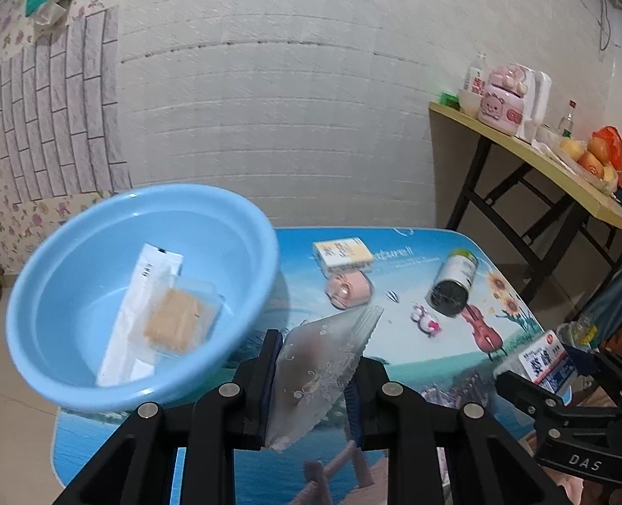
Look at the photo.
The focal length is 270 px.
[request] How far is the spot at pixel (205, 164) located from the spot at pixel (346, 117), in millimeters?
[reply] approximately 420 mm
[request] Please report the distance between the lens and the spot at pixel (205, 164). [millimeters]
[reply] approximately 722 mm
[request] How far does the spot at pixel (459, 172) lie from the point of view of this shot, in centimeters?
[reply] approximately 84.3 cm
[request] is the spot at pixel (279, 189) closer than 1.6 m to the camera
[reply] yes
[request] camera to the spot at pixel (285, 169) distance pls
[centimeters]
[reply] approximately 77.6 cm
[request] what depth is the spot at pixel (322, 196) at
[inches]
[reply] approximately 33.5 in
